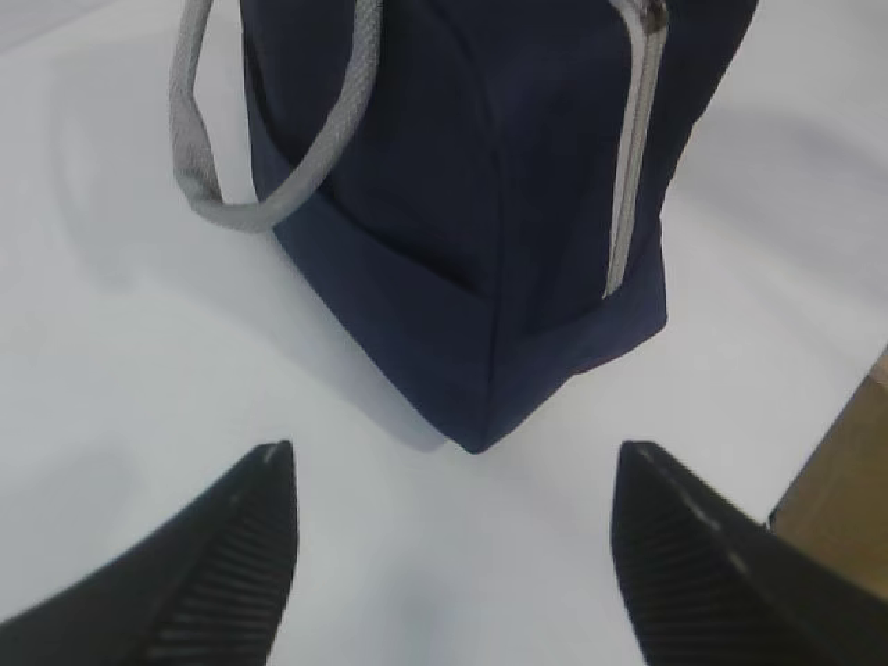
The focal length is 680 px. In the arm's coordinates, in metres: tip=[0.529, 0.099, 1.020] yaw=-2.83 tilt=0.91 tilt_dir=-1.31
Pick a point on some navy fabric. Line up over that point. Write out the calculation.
Navy fabric: pixel (451, 242)
Going straight down, the gripper lands at: (409, 638)
Error right in the picture: about 0.006 m
Error up in the picture: about 0.112 m
Picture right, in the arm's axes = (cos(yaw), sin(yaw)) = (cos(-2.83), sin(-2.83)) = (-0.952, -0.307)
Picture up, in the arm's axes = (-sin(yaw), cos(yaw)) = (0.307, -0.952)
Move = error right * picture right + error up * picture up = 0.006 * (-0.952, -0.307) + 0.112 * (0.307, -0.952) = (0.029, -0.108) m
Target = tip + move = (0.529, 0.099) + (0.029, -0.108) = (0.558, -0.009) m
Distance to move = sqrt(0.029^2 + (-0.108)^2) = 0.112 m
Lined up before the move (within 0.02 m)? 0.112 >= 0.02, so no
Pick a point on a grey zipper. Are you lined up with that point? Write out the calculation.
Grey zipper: pixel (645, 42)
Going straight down, the gripper lands at: (409, 638)
Error right in the picture: about 0.057 m
Error up in the picture: about 0.139 m
Picture right, in the arm's axes = (cos(yaw), sin(yaw)) = (cos(-2.83), sin(-2.83)) = (-0.952, -0.307)
Picture up, in the arm's axes = (-sin(yaw), cos(yaw)) = (0.307, -0.952)
Move = error right * picture right + error up * picture up = 0.057 * (-0.952, -0.307) + 0.139 * (0.307, -0.952) = (-0.012, -0.150) m
Target = tip + move = (0.529, 0.099) + (-0.012, -0.150) = (0.517, -0.051) m
Distance to move = sqrt((-0.012)^2 + (-0.150)^2) = 0.150 m
Lined up (within 0.02 m)? 0.150 >= 0.02, so no
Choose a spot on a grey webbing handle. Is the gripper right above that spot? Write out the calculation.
Grey webbing handle: pixel (192, 153)
Going straight down, the gripper lands at: (409, 638)
Error right in the picture: about -0.118 m
Error up in the picture: about 0.202 m
Picture right, in the arm's axes = (cos(yaw), sin(yaw)) = (cos(-2.83), sin(-2.83)) = (-0.952, -0.307)
Picture up, in the arm's axes = (-sin(yaw), cos(yaw)) = (0.307, -0.952)
Move = error right * picture right + error up * picture up = -0.118 * (-0.952, -0.307) + 0.202 * (0.307, -0.952) = (0.174, -0.156) m
Target = tip + move = (0.529, 0.099) + (0.174, -0.156) = (0.703, -0.057) m
Distance to move = sqrt(0.174^2 + (-0.156)^2) = 0.234 m
Lined up (within 0.02 m)? 0.234 >= 0.02, so no
